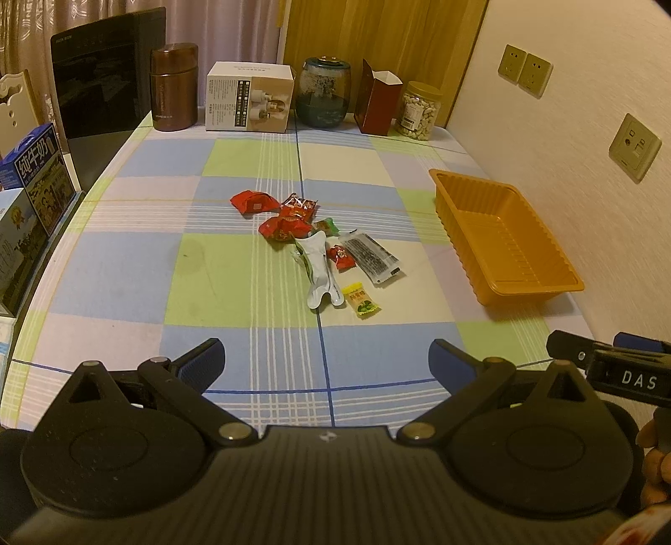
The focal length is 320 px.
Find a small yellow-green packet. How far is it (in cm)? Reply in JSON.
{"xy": [360, 299], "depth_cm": 37.1}
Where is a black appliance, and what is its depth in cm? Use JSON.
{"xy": [101, 59], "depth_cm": 57.2}
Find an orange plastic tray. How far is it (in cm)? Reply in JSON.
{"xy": [511, 256], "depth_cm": 49.4}
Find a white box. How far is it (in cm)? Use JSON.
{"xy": [248, 95], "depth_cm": 57.7}
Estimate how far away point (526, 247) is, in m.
0.50
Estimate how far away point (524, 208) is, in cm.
51.2
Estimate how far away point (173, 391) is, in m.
0.07
